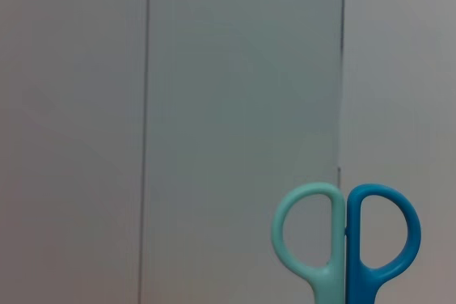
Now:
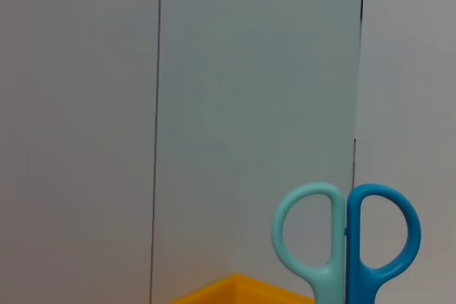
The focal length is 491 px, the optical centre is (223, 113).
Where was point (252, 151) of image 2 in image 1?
[236, 205]
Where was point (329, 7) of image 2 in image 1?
[309, 58]
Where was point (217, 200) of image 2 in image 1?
[200, 258]
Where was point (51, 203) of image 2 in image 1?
[31, 275]
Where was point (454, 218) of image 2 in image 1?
[435, 266]
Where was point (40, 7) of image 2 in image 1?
[25, 77]
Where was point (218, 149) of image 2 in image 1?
[202, 205]
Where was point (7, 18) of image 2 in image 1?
out of view
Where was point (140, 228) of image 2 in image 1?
[122, 293]
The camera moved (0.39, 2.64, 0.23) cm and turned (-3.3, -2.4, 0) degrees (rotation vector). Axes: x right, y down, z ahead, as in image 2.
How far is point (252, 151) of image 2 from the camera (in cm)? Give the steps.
Same point in image 1: (236, 205)
Lens distortion: small
With the camera's turn undone = (236, 205) rotated by (3.3, 2.4, 0) degrees = (256, 176)
Parallax in y = 176 - 151 = 25 px
Pixels from centre = 176 - 113 = 63 px
Depth = (focal length * move down - pixels from centre * move ahead) / parallax = (491 * 2.64 - 63 * 0.23) / 25 = (1296.24 - 14.49) / 25 = 1281.75 / 25 = 51.3 cm
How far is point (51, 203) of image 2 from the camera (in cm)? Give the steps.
Same point in image 1: (31, 275)
Lens distortion: small
With the camera's turn undone = (31, 275) rotated by (3.3, 2.4, 0) degrees = (57, 242)
Parallax in y = 242 - 203 = 39 px
Pixels from centre = 242 - 113 = 129 px
Depth = (focal length * move down - pixels from centre * move ahead) / parallax = (491 * 2.64 - 129 * 0.23) / 39 = (1296.24 - 29.67) / 39 = 1266.57 / 39 = 32.5 cm
